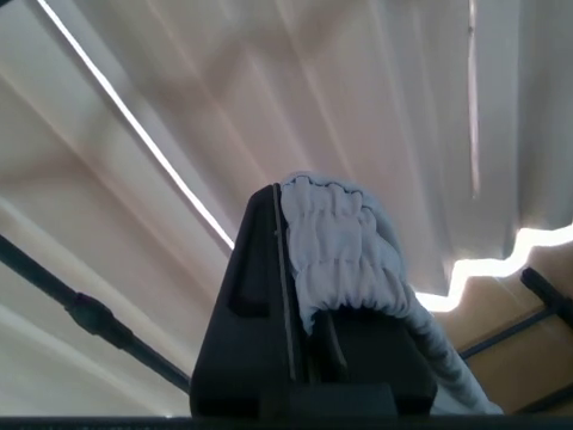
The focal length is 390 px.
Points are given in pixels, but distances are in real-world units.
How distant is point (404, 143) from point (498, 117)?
215 millimetres

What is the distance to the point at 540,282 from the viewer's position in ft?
3.610

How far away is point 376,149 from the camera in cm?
80.5

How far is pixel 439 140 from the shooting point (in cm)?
85.0

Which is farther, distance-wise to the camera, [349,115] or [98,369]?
[98,369]

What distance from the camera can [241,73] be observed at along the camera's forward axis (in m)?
0.622

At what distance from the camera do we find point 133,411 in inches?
42.97

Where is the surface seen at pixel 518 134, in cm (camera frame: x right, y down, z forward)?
(49.4, -17.3, 86.8)

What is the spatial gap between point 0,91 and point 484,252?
1167 millimetres

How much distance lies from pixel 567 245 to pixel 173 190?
3.630ft

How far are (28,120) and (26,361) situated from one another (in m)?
0.605

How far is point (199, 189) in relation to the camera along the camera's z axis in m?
0.713

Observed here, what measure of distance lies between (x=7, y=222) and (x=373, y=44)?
686 mm

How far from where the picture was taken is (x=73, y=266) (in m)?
0.716

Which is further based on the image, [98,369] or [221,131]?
[98,369]

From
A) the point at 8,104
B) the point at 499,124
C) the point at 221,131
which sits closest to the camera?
the point at 8,104

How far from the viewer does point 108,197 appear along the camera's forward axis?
0.674 metres

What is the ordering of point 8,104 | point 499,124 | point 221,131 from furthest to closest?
point 499,124, point 221,131, point 8,104

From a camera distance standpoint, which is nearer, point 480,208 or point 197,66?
point 197,66

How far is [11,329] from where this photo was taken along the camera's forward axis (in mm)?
789

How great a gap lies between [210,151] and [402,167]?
1.321 ft

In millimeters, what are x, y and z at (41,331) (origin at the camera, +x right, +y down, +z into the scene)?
(-535, 254, 807)

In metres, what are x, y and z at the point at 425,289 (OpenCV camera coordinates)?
(0.392, 0.213, 1.137)
